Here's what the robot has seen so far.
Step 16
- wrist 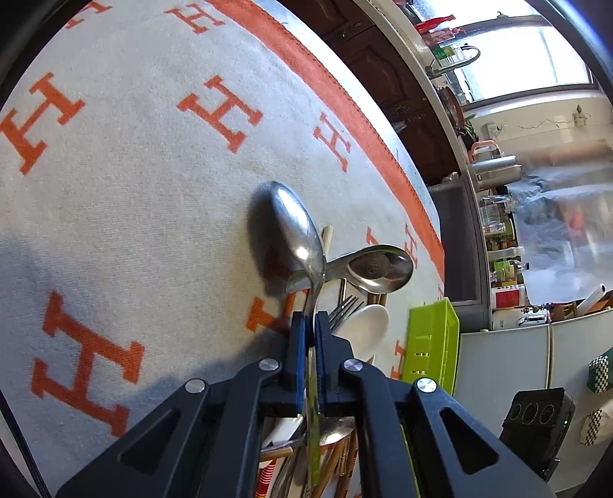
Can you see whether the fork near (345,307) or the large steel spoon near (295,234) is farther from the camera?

The fork

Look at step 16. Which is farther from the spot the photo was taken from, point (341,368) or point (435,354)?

Point (435,354)

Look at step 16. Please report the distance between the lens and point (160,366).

About 73 millimetres

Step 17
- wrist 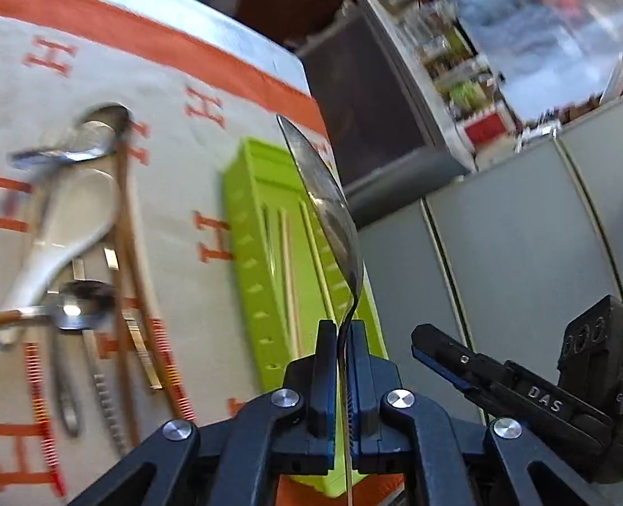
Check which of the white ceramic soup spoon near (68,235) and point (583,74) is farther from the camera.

Point (583,74)

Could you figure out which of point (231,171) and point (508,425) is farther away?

Point (231,171)

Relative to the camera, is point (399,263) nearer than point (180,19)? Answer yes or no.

No

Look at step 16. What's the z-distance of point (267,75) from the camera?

About 140 millimetres

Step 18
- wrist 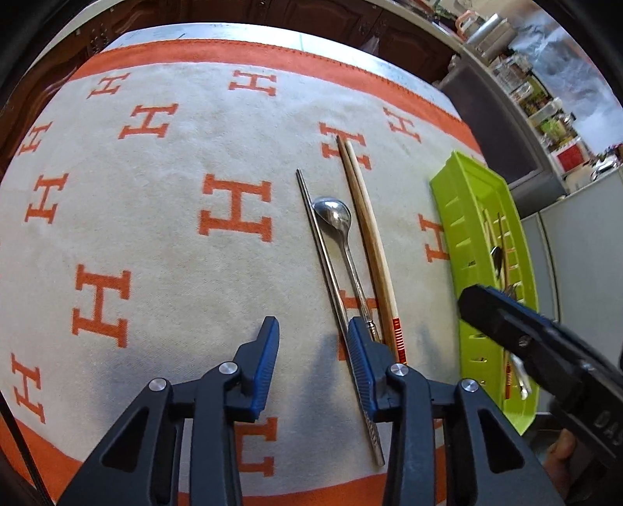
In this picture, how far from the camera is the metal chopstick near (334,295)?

About 149 millimetres

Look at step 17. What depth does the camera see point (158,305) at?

About 224 millimetres

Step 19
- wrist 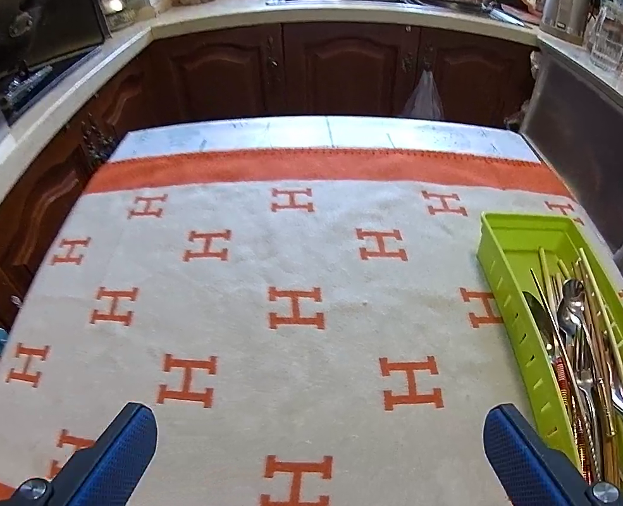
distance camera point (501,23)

About 894 millimetres

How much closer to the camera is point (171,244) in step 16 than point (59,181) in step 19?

471 millimetres

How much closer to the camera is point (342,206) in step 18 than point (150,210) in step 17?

78 millimetres

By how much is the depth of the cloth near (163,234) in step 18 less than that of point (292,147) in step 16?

20 millimetres

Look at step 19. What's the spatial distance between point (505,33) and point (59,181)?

About 1146 millimetres

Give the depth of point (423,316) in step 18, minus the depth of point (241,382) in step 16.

103 millimetres

